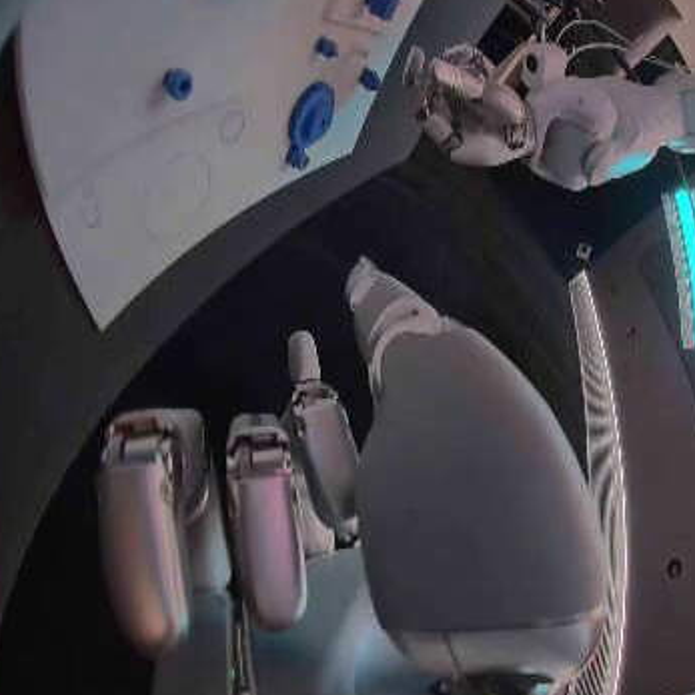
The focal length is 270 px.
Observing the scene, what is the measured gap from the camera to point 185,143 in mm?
159

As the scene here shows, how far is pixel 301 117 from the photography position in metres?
0.23

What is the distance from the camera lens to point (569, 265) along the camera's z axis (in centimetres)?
213.5

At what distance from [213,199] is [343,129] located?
0.21 m

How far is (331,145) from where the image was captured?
34.5cm

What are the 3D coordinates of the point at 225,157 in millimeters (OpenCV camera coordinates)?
(-106, -132, 203)

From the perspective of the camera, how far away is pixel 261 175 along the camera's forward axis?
265 mm

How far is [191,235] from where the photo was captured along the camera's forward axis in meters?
0.23

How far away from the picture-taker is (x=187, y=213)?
205 mm

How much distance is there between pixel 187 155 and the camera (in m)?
0.17

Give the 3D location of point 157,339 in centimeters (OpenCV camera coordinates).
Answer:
(-21.6, -1.3, 26.9)

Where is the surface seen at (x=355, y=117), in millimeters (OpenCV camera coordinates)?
(5, -263, 339)

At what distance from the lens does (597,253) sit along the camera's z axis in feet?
6.37
